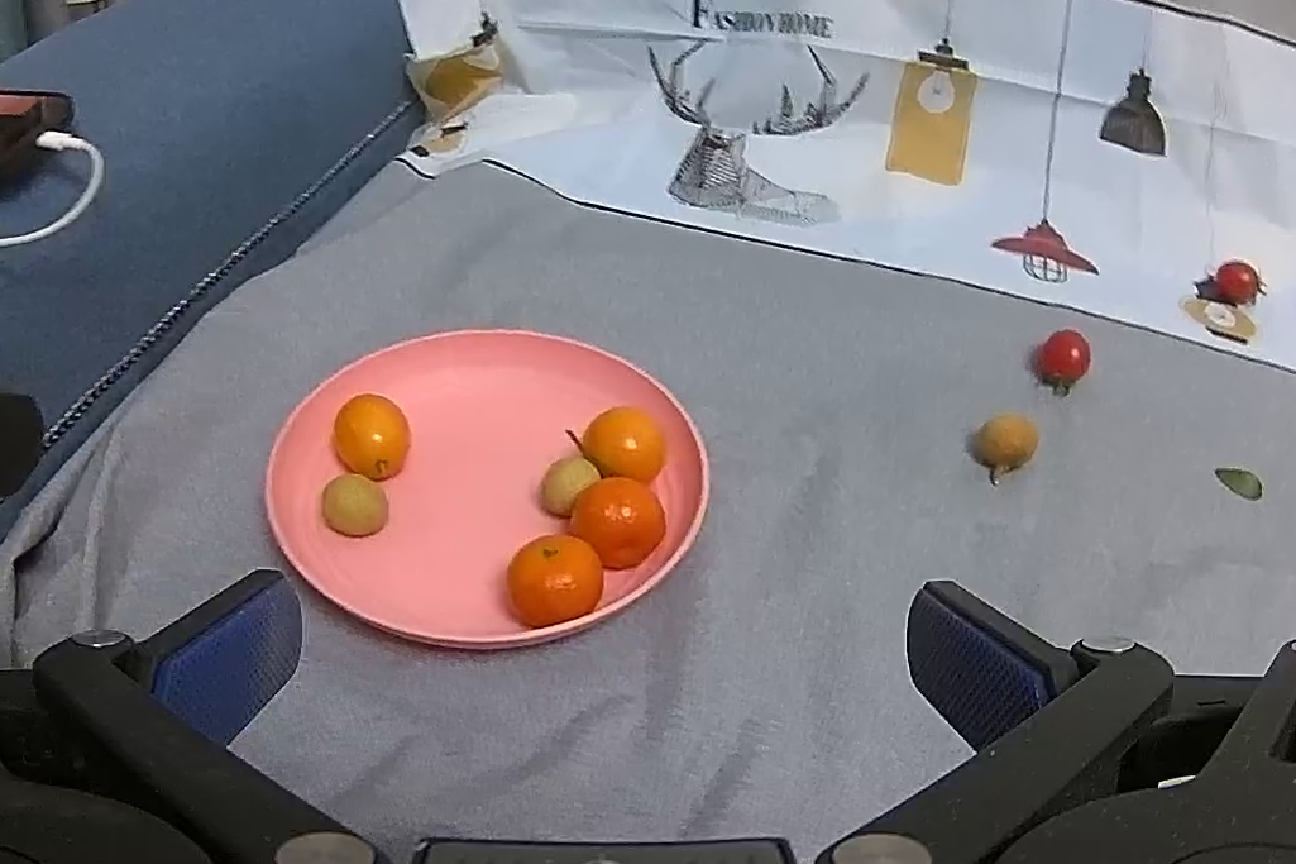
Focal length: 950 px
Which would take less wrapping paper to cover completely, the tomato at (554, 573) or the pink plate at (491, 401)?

the tomato

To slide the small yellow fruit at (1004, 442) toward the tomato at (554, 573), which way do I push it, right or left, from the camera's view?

left

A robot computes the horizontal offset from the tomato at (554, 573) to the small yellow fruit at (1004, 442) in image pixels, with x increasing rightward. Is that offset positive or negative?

positive

